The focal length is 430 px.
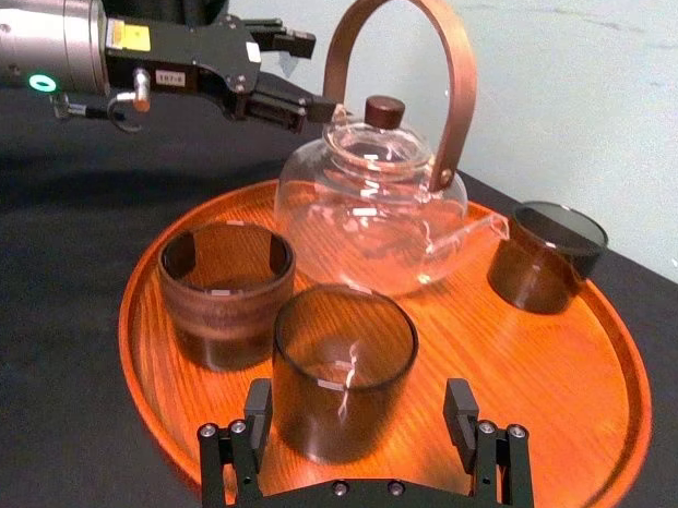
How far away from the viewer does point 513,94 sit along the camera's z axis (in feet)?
1.543

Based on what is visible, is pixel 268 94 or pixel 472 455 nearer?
pixel 472 455

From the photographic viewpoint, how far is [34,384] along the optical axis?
8.95 inches

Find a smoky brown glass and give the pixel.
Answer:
(344, 371)

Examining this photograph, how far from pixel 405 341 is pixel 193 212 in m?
0.226

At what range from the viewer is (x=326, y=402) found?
0.175 meters

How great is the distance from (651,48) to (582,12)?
7.1 cm

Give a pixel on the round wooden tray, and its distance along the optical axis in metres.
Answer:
[582, 366], 0.278 metres

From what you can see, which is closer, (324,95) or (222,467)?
(222,467)

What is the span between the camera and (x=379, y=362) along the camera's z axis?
0.231m

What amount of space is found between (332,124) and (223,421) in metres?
0.210

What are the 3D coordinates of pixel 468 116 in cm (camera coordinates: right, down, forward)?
(7.4, -7.9, 24.5)

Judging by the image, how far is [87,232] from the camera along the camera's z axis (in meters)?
0.343

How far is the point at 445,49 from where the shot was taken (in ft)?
0.764

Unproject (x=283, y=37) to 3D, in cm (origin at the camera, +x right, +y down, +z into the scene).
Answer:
(-4.5, -17.7, 35.3)

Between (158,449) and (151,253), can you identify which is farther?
(151,253)

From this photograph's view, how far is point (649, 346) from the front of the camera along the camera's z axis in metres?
0.310

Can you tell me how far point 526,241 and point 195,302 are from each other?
0.224 meters

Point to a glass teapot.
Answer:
(370, 207)

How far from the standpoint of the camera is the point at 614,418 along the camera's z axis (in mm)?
245
